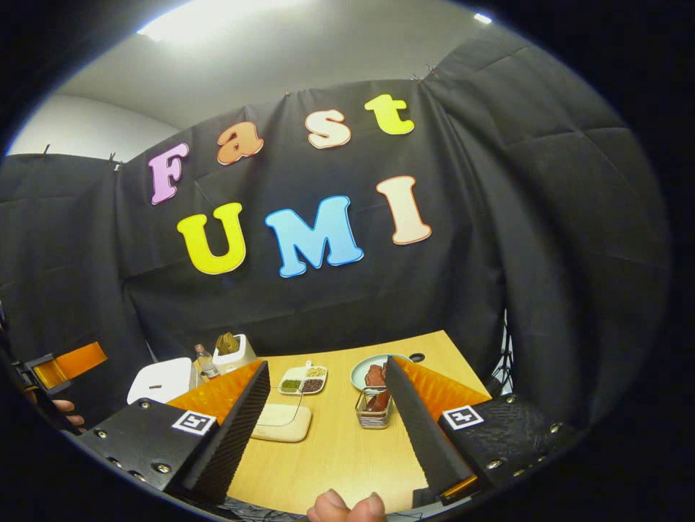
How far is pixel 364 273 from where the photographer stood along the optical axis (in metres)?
0.914

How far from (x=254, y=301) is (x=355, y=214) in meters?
0.580

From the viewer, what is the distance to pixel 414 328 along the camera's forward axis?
91.7 centimetres

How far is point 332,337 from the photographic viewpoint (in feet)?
3.063

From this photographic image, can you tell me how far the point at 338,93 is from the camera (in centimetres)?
83.3

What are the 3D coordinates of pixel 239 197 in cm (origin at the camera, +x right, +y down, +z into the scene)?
(-43.3, -29.9, 84.0)

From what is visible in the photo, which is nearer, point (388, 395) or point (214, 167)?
point (388, 395)

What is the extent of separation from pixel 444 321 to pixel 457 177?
2.268 ft

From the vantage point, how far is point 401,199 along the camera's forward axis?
34.66 inches

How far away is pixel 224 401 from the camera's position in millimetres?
81

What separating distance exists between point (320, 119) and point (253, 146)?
0.326 m

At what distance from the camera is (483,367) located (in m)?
0.822

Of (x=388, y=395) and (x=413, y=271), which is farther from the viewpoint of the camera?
(x=413, y=271)

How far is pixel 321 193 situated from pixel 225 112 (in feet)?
2.361

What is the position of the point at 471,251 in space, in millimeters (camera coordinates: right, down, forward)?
(506, -47, 844)

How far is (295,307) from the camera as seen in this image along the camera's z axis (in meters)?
0.917

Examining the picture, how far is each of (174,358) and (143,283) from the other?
0.476 metres

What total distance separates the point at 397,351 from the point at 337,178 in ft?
2.524

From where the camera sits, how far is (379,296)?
0.923m

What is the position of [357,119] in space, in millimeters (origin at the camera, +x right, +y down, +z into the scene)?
(62, -706, 848)
